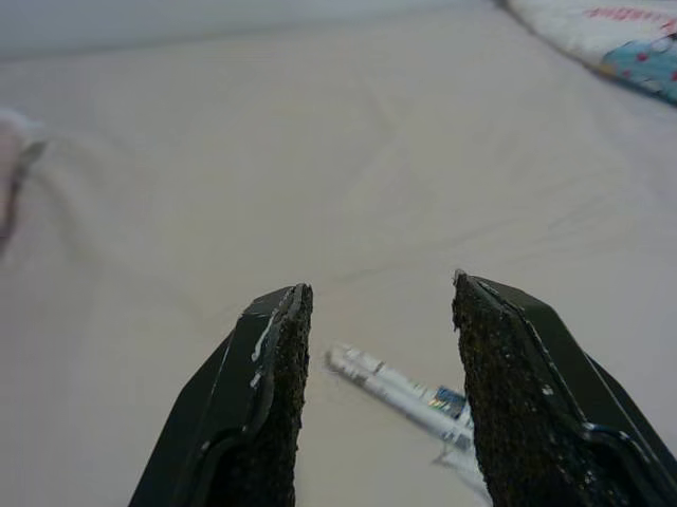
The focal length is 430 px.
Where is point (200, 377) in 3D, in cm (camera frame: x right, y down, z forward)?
(-2.3, 2.0, 7.0)

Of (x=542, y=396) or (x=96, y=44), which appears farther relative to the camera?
(x=96, y=44)

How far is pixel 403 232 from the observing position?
47.7cm

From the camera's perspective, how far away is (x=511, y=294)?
0.084m

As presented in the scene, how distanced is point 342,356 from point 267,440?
310 mm

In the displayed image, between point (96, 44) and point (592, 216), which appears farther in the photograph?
point (96, 44)

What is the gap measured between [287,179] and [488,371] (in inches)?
18.80

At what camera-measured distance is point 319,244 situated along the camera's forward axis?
18.42 inches

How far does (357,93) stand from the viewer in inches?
26.81

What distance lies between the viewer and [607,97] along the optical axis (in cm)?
63.4

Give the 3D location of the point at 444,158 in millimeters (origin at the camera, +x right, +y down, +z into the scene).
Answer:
(136, -123, 559)

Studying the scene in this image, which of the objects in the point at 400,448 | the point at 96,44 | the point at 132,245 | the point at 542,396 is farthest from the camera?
the point at 96,44

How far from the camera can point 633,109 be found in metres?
0.614

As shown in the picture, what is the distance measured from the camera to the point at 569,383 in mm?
63

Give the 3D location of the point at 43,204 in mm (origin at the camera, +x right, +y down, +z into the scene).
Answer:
(-357, -59, 514)

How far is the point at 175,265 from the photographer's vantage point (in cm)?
45.3

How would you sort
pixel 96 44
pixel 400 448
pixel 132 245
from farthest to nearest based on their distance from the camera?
pixel 96 44 > pixel 132 245 > pixel 400 448

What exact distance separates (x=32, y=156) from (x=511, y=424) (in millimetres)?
659

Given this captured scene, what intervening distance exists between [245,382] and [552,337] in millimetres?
50

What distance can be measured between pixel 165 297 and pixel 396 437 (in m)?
0.257

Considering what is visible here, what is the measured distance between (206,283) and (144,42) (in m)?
0.637

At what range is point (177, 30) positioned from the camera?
0.826 m

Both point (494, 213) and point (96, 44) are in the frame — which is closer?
point (494, 213)
